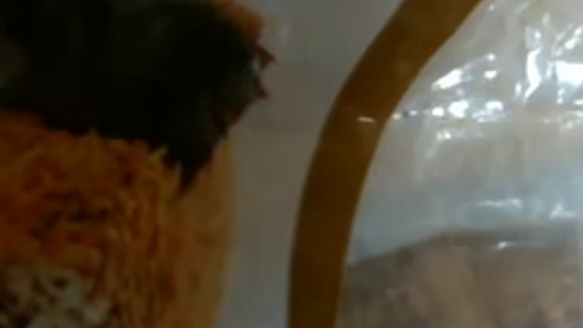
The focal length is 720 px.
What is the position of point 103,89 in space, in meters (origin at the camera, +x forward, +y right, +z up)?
(0.072, -0.017, 0.006)

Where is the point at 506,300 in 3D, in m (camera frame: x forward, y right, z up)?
(0.086, 0.027, -0.017)

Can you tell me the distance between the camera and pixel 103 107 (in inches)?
2.87

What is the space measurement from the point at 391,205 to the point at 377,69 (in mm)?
16

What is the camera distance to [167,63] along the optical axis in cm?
7.3

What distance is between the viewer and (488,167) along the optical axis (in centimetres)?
8.3

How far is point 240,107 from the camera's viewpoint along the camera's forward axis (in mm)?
77

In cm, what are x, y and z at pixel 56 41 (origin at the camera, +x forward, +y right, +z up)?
(7.1, -2.0, 1.0)

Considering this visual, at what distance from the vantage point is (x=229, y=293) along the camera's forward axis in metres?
0.079

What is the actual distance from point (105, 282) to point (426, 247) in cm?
3.6

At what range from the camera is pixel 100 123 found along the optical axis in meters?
0.073

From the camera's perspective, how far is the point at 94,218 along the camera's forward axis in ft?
0.233

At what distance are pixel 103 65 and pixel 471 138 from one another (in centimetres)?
3.9

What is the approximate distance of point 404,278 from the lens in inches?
3.38

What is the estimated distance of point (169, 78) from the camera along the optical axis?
0.241ft

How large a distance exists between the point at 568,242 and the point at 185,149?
46 millimetres

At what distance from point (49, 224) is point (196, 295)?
0.050ft

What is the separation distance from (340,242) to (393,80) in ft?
0.063
